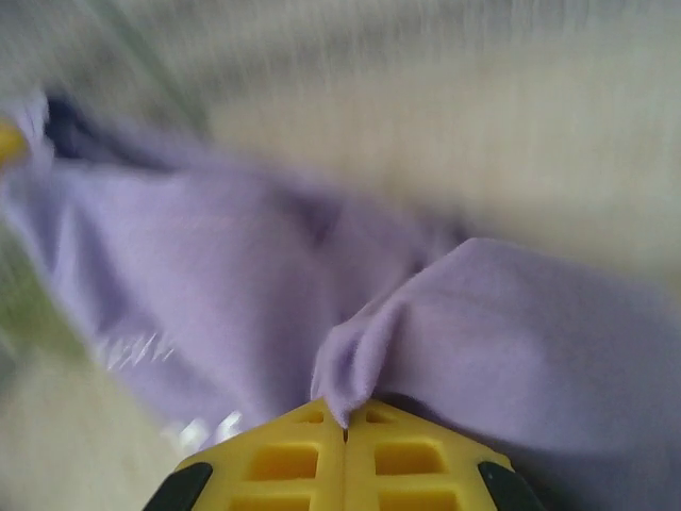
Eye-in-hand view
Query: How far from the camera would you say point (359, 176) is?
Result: Depth: 52.9 centimetres.
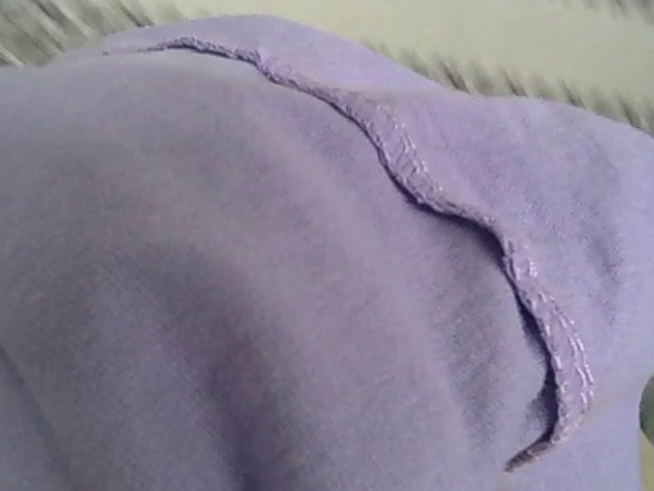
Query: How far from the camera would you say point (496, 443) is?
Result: Depth: 6.7 centimetres.
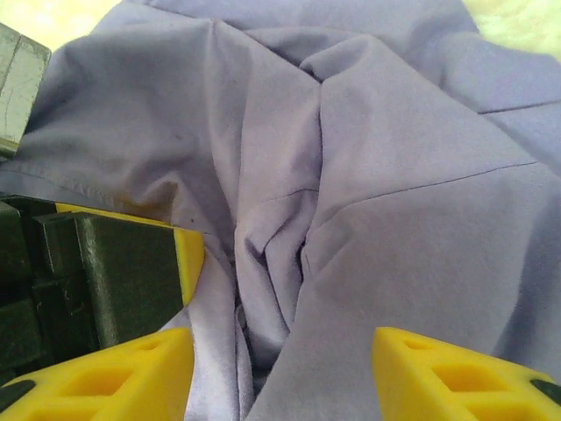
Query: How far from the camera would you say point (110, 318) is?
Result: Depth: 12.4 centimetres.
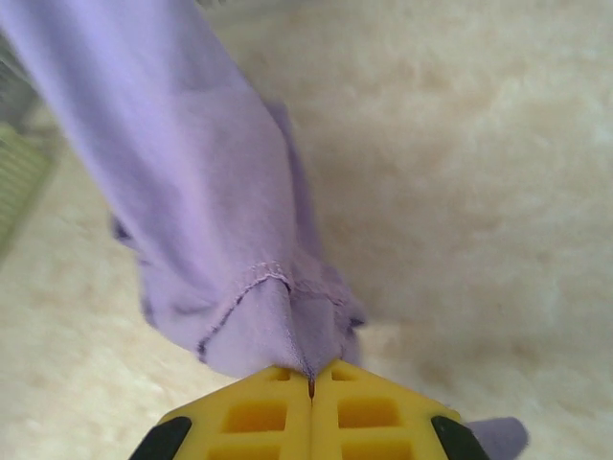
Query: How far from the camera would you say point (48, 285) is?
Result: Depth: 49.8 centimetres.
